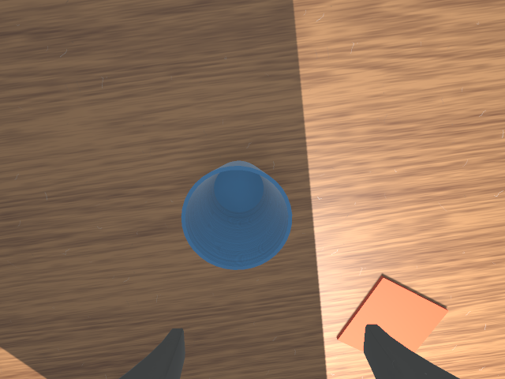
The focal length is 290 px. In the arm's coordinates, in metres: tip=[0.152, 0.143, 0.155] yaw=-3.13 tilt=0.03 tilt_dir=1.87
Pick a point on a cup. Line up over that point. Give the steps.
Cup: at (237, 216)
Spot straight below the gripper: (254, 193)
Error right in the image ≈ -0.019 m
Error up in the image ≈ -0.023 m
Image right, in the arm's axes = (cos(yaw), sin(yaw)) = (cos(-3.13), sin(-3.13)) = (-1.000, -0.012)
Image up, in the arm's axes = (-sin(yaw), cos(yaw)) = (0.012, -1.000)
Move = error right · image right + error up · image up = -0.019 · (-1.000, -0.012) + (-0.023) · (0.012, -1.000) = (0.019, 0.023) m
Goal = tip + move = (0.152, 0.143) + (0.019, 0.023) = (0.171, 0.166) m
Length of the move = √(0.019² + 0.023²) = 0.030 m
Already lined up (within 0.02 m)? 0.030 ≥ 0.02, so no
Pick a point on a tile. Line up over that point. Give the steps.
Tile: at (393, 316)
Spot straight below the gripper: (254, 193)
Error right in the image ≈ 0.169 m
Error up in the image ≈ -0.159 m
Image right, in the arm's axes = (cos(yaw), sin(yaw)) = (cos(-3.13), sin(-3.13)) = (-1.000, -0.012)
Image up, in the arm's axes = (-sin(yaw), cos(yaw)) = (0.012, -1.000)
Move = error right · image right + error up · image up = 0.169 · (-1.000, -0.012) + (-0.159) · (0.012, -1.000) = (-0.171, 0.157) m
Goal = tip + move = (0.152, 0.143) + (-0.171, 0.157) = (-0.019, 0.300) m
Length of the move = √((-0.171)² + 0.157²) = 0.232 m
Already lined up (within 0.02 m)? 0.232 ≥ 0.02, so no
